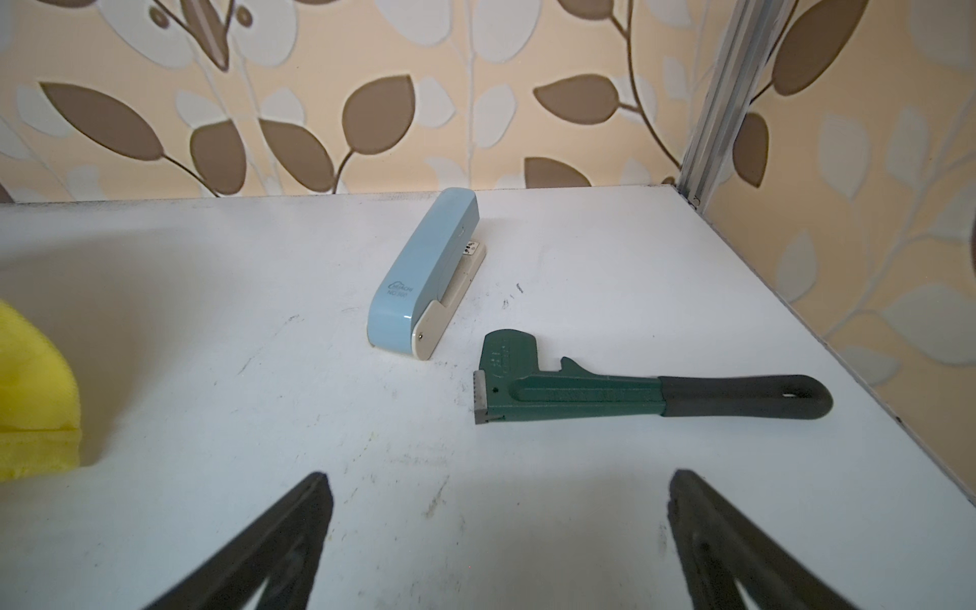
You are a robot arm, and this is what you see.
> When the green wrench at (608, 390) is spotted after the light blue stapler at (427, 275) during a straight side-to-side glance across the photo, toward which side, left or right, is the glance moving?
right
> If the green wrench at (608, 390) and the light blue stapler at (427, 275) swapped places, which one would move leftward in the picture, the green wrench at (608, 390) or the light blue stapler at (427, 275)?
the green wrench
